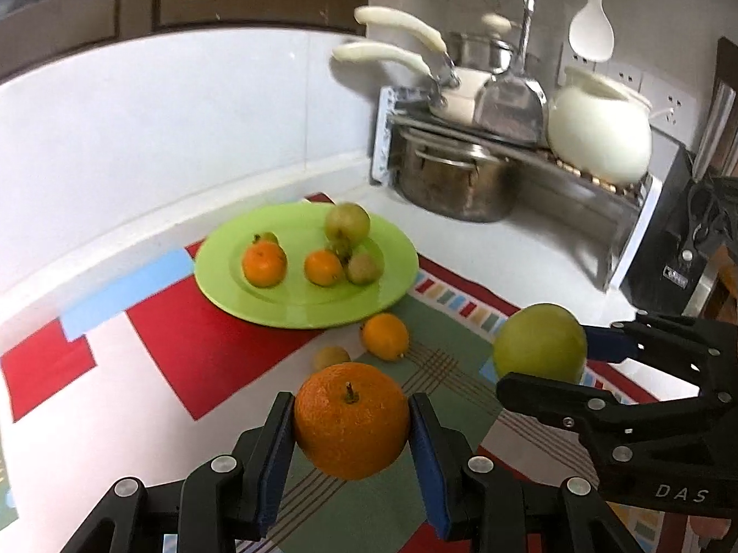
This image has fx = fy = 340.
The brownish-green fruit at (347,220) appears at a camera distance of 33 centimetres.
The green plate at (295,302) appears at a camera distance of 29 centimetres.
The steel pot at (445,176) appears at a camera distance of 42 centimetres.
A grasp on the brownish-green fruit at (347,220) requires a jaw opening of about 5 centimetres.
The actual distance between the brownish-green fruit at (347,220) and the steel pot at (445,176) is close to 18 centimetres.
